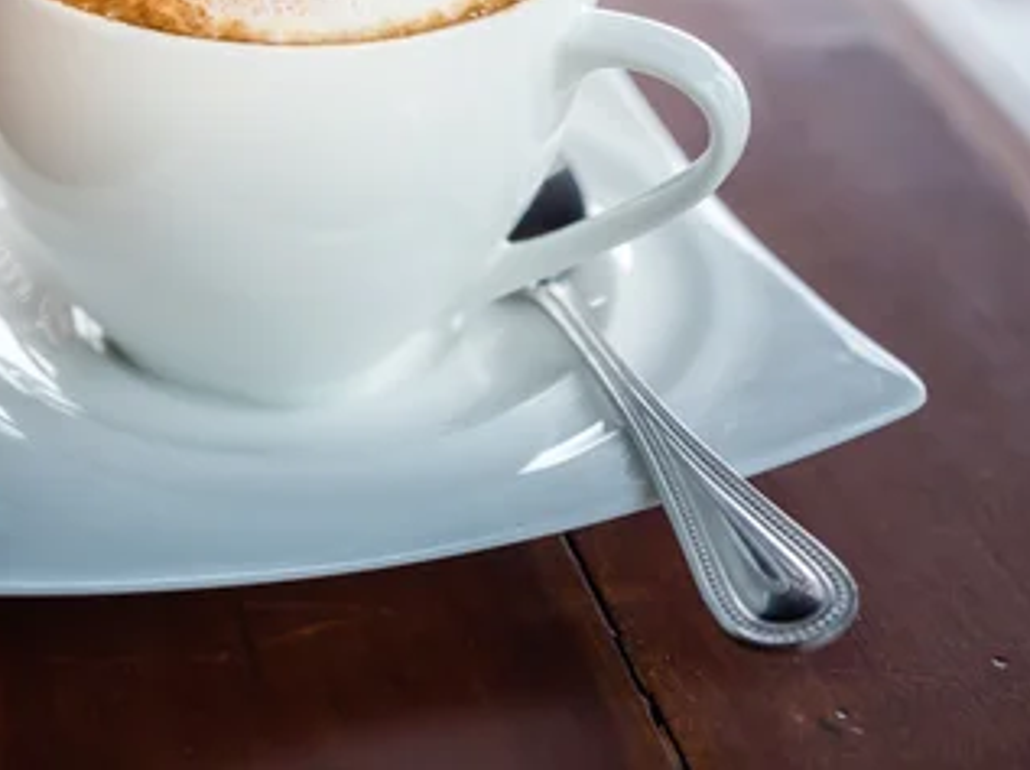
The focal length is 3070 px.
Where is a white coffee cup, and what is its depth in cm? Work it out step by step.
Pixel: (307, 167)
Endpoints: (1, 173), (735, 160)
Apparent size = √((735 - 1)² + (173 - 160)²) = 734 px
True size ≈ 10.3 cm
Depth = focal length · true size / apparent size = 3070 · 10.3 / 734 = 43.1 cm
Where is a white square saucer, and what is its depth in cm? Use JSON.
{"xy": [199, 472], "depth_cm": 43.3}
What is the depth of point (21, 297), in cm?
47.7
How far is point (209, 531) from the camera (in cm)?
41.8
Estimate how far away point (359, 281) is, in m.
0.439
